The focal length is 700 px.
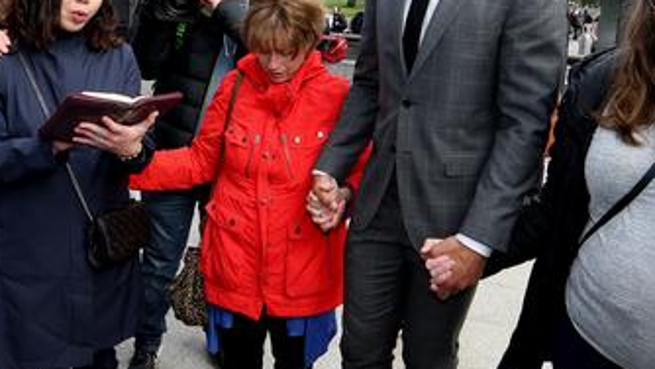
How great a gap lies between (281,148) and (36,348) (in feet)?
3.02

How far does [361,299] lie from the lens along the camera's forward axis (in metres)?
2.12

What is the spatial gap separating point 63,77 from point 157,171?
20.3 inches

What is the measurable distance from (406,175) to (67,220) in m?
0.98

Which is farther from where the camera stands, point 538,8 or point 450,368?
point 450,368

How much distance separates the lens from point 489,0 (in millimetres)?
1816

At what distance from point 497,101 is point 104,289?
1260 millimetres

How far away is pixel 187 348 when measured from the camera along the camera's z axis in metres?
3.44

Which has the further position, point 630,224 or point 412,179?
point 412,179

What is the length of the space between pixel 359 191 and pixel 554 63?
2.17 ft

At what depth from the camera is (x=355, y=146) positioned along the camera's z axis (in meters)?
2.19

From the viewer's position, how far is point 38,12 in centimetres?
194

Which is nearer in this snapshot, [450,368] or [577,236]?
[577,236]

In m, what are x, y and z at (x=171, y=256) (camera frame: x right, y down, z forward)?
(-0.67, 0.31, 3.04)

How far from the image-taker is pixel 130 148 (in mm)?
1952

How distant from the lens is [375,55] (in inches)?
84.7

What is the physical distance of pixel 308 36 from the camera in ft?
7.16

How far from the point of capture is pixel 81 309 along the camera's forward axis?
206cm

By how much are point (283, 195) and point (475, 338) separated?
1.99m

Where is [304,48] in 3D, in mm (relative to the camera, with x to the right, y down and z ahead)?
(-72, -431, 2193)

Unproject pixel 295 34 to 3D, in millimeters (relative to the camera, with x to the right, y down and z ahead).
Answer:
(-100, -463, 2136)
